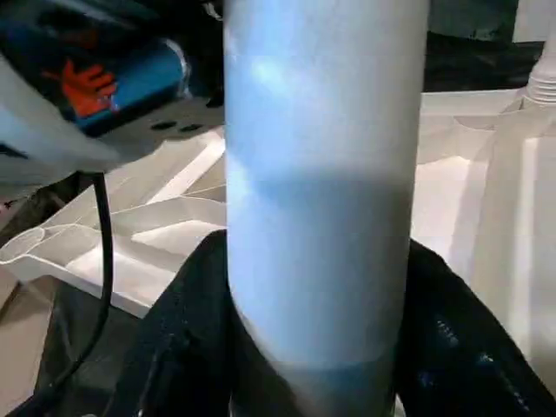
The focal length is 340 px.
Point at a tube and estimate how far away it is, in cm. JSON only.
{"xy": [325, 73], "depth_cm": 5.8}
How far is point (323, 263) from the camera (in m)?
0.066
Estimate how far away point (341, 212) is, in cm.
6.4
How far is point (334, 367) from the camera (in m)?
0.072
